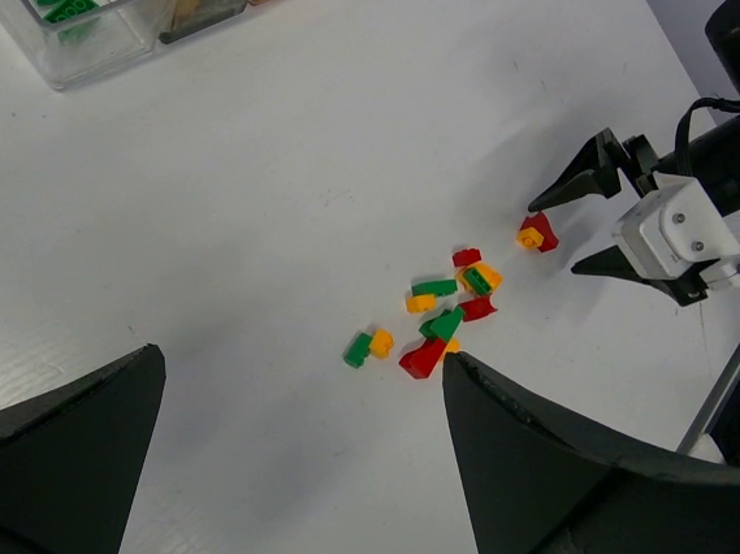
Fingertips to the small green brick @ 356,354: how far?
Options: 8.2 inches | 3.9 inches
8.2 inches
How far are the fingers' ends from the small green lego @ 441,328?
Options: 9.9 inches | 6.1 inches
9.9 inches
